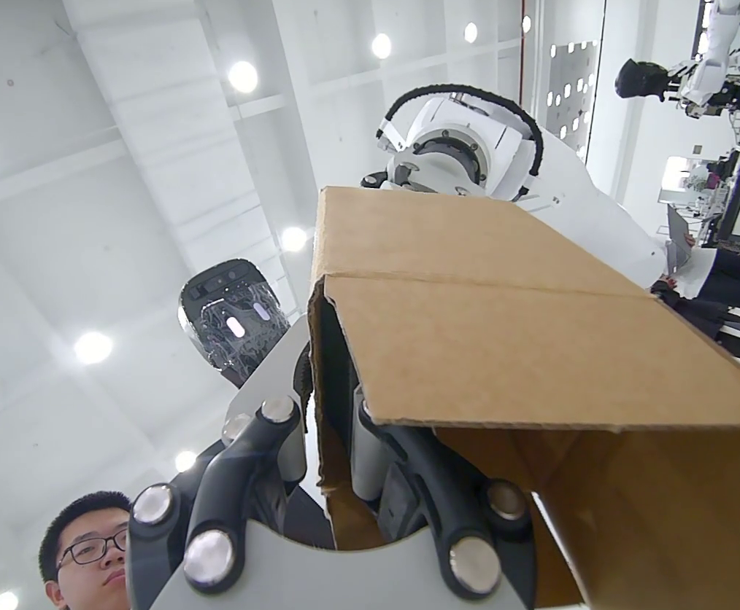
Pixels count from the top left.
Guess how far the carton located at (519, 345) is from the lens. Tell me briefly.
0.09 m.
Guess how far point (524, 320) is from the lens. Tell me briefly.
0.10 m.
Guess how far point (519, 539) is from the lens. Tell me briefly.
0.06 m.
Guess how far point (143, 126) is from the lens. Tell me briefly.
2.73 m.
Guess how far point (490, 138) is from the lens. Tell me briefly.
0.33 m.
